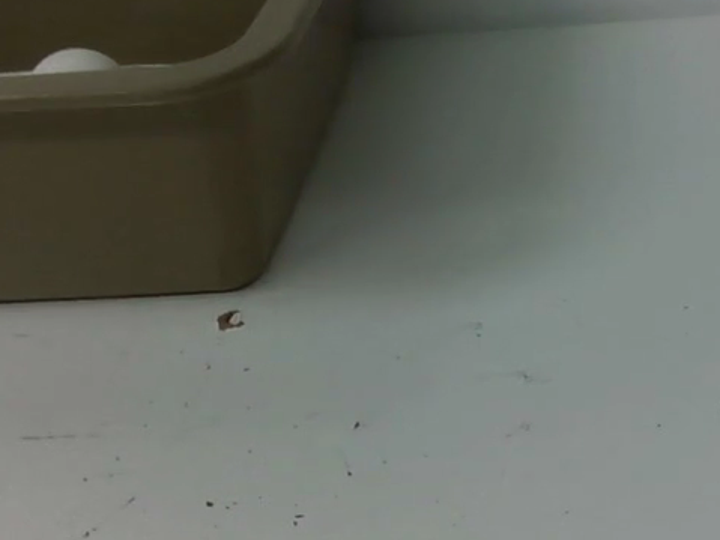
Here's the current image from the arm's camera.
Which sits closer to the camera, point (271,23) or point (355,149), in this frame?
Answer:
point (271,23)
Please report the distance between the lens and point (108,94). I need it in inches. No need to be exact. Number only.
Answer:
15
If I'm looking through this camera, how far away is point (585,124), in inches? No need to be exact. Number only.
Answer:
20
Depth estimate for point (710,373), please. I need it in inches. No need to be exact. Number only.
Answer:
15
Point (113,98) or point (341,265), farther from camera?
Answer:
point (341,265)
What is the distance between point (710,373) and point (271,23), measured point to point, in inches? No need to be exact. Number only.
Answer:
6
